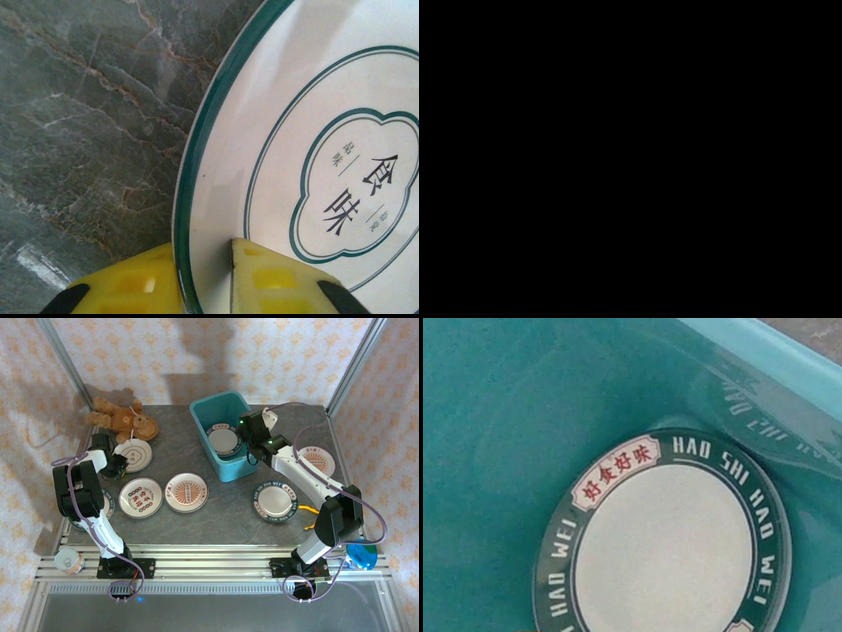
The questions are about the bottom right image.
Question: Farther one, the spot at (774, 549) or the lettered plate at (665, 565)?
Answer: The lettered plate at (665, 565)

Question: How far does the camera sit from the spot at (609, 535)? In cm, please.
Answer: 36.9 cm

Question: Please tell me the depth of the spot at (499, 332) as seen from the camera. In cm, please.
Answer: 30.1 cm

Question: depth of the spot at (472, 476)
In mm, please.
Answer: 346 mm

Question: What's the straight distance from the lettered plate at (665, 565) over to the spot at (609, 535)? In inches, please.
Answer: 2.0 in

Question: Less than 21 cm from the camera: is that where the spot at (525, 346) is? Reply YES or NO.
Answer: NO

